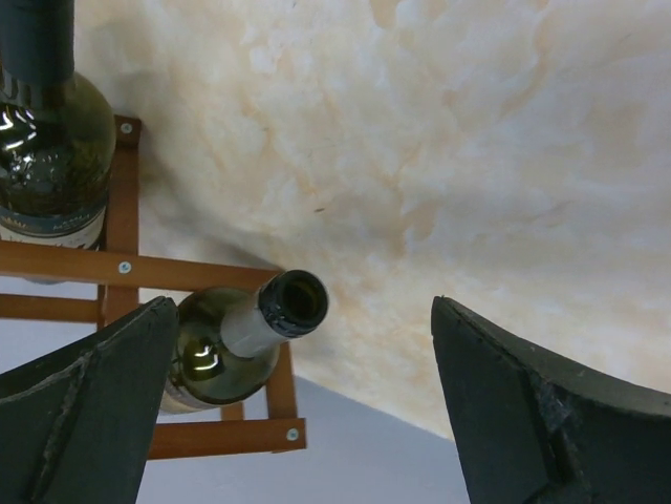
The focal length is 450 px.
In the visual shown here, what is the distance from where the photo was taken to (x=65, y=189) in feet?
0.748

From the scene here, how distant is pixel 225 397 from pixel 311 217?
0.120 m

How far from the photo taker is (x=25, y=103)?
19.5 centimetres

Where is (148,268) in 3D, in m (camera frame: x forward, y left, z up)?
(0.286, 0.122, -0.011)

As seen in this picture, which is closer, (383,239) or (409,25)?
(409,25)

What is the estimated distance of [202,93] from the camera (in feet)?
0.860

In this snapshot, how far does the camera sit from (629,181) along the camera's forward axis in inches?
6.57

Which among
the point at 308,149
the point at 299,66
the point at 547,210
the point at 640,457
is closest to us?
the point at 640,457

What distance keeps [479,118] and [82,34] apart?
10.59 inches

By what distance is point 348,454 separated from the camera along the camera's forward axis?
418mm

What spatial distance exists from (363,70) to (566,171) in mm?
91

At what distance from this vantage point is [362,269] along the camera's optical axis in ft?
0.935

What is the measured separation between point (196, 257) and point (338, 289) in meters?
0.166

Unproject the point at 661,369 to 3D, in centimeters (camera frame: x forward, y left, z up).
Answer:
(21.0, -14.4, -5.2)

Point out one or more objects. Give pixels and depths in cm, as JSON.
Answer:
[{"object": "rack", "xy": [61, 263], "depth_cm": 25.9}]

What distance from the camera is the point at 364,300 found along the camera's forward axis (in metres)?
0.306

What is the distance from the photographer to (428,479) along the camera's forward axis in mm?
387

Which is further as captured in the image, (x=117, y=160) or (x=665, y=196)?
(x=117, y=160)
